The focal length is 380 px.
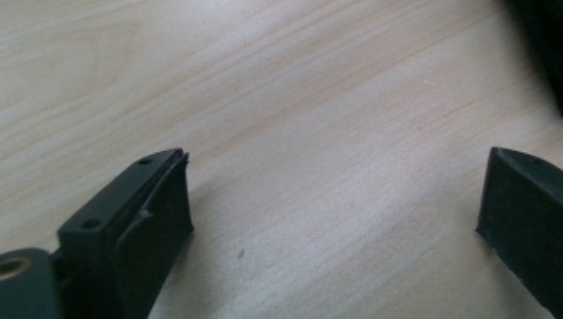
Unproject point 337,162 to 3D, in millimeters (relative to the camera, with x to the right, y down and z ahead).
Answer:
(17, 1, 113)

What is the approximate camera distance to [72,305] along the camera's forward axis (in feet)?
0.201

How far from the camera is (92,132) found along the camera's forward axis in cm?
12.0

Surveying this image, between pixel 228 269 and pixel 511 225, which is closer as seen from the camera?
pixel 511 225

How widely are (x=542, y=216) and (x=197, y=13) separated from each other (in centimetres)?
12.6

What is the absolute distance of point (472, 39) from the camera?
13.3 cm

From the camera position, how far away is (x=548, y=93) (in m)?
0.122

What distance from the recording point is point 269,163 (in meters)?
0.114

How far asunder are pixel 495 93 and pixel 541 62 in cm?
2.3

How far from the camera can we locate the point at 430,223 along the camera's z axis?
10.5cm

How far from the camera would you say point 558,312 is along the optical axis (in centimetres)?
6.7

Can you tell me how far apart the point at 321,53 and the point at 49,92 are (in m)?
0.092

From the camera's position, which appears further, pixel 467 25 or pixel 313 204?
pixel 467 25

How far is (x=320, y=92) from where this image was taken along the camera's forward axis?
125 mm

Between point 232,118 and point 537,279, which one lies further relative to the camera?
point 232,118

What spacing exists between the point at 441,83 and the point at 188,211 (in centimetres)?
9.0

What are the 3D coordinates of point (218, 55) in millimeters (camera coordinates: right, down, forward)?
(-22, -36, 132)

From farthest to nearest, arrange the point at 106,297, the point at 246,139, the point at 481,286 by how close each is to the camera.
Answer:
the point at 246,139, the point at 481,286, the point at 106,297

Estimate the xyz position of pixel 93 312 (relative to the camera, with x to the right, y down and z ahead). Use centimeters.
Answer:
(-3.0, 2.5, 6.3)

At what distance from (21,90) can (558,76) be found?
0.177 meters

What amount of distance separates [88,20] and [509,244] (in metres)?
0.151

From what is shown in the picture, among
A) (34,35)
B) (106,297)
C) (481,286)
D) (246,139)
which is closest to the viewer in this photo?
(106,297)

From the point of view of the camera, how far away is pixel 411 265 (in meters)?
0.100
